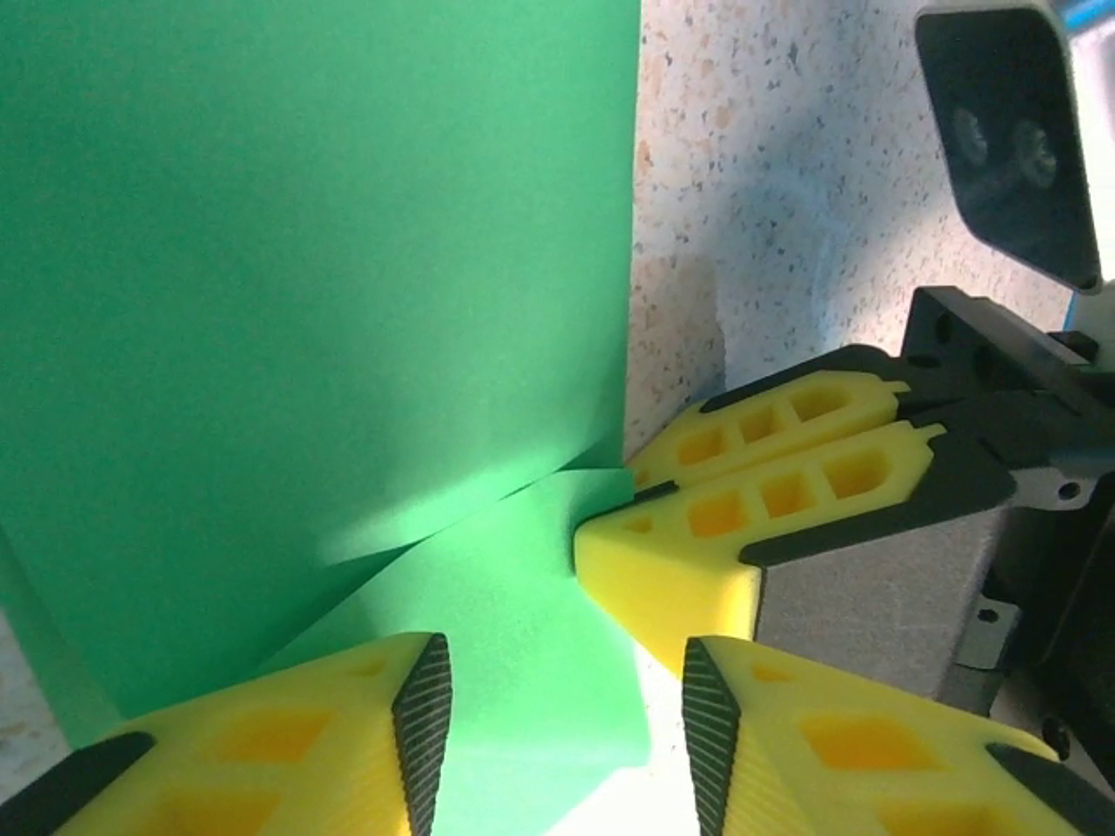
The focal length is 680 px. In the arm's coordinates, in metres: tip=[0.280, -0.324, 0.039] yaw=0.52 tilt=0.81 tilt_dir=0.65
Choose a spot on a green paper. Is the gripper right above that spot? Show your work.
Green paper: at (316, 239)
Going straight down, the gripper lands at: (441, 580)
Offset right in the image: about -0.015 m
Offset up in the image: about 0.057 m
Image right, in the arm's axes = (cos(yaw), sin(yaw)) = (cos(0.52), sin(0.52)) = (0.868, 0.497)
Image up, in the arm's axes = (-sin(yaw), cos(yaw)) = (-0.497, 0.868)
Move = offset right * image right + offset up * image up = -0.015 * (0.868, 0.497) + 0.057 * (-0.497, 0.868) = (-0.041, 0.042) m
Target = tip + move = (0.280, -0.324) + (-0.041, 0.042) = (0.239, -0.282) m
Distance to move = sqrt((-0.041)^2 + 0.042^2) = 0.059 m
Lined up (within 0.02 m)? 0.059 >= 0.02, so no
